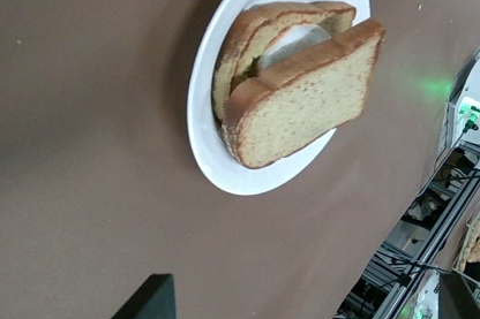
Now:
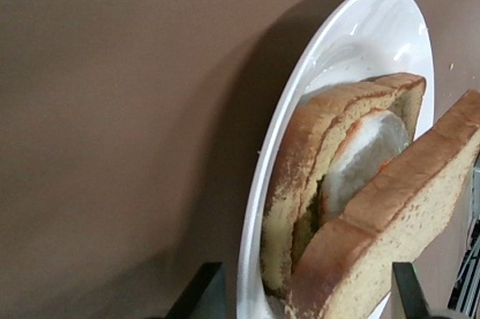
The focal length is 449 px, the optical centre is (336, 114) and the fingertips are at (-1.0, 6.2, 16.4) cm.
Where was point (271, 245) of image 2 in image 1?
[219, 89]
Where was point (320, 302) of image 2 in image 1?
[237, 120]
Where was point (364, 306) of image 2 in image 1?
[278, 145]
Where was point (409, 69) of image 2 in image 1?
[346, 0]
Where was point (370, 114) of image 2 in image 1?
[300, 24]
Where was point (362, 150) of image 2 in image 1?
[288, 45]
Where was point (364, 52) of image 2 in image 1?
out of view
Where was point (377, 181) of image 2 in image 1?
[285, 61]
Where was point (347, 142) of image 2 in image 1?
[278, 38]
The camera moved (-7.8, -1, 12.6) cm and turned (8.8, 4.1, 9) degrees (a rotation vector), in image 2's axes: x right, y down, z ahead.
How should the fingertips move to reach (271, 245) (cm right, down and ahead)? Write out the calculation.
Match in image 1: (219, 89)
Lens distortion: small
With the camera's turn undone = (219, 89) rotated by (-8.8, -4.1, -9) degrees = (186, 180)
Disparity in x = 186 − 271 = -85 px
Pixels from centre = 186 − 336 = -150 px
Depth = (focal length × move right − pixels from centre × move ahead) / disparity = (449 × (-7.8) − (-150) × 12.6) / (-85) = (-3502.2 − (-1890)) / (-85) = -1612.2 / (-85) = 19.0 cm
Right of the camera = (x − centre x) × depth / focal length = (271 − 336) × 19.0 / 449 = -2.8 cm
Down from the camera = (y − centre y) × depth / focal length = (245 − 114) × 19.0 / 449 = 5.5 cm
Offset = (right, down, depth) − fingertips = (-2.8, 5.5, 19.0) − (-1.0, 6.2, 16.4) = (-1.8, -0.7, 2.6) cm
Between the fingers? no
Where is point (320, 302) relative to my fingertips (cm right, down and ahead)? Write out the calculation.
Match in image 1: (237, 120)
Lens distortion: small
With the camera's turn undone = (237, 120) rotated by (-8.8, -4.1, -9) degrees = (209, 209)
Disparity in x = 209 − 320 = -111 px
Pixels from centre = 209 − 336 = -127 px
Depth = (focal length × move right − pixels from centre × move ahead) / disparity = (449 × (-7.8) − (-127) × 12.6) / (-111) = (-3502.2 − (-1600.2)) / (-111) = -1902 / (-111) = 17.1 cm
Right of the camera = (x − centre x) × depth / focal length = (320 − 336) × 17.1 / 449 = -0.6 cm
Down from the camera = (y − centre y) × depth / focal length = (302 − 114) × 17.1 / 449 = 7.2 cm
Offset = (right, down, depth) − fingertips = (-0.6, 7.2, 17.1) − (-1.0, 6.2, 16.4) = (0.4, 1.0, 0.7) cm
Between the fingers? maybe
